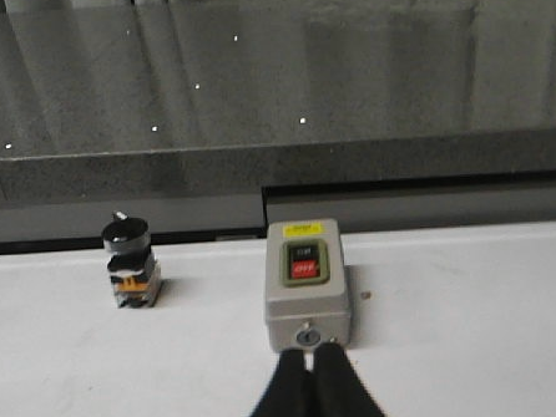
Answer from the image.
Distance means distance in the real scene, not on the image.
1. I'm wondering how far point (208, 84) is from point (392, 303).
It's about 32.4 centimeters.
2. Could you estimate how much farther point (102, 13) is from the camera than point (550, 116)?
Approximately 44.9 centimeters.
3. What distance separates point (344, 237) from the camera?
I'd say 56.2 centimeters.
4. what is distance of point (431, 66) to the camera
I'd say 65.5 centimeters.
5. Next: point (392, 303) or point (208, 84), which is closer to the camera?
It looks like point (392, 303) is nearer.
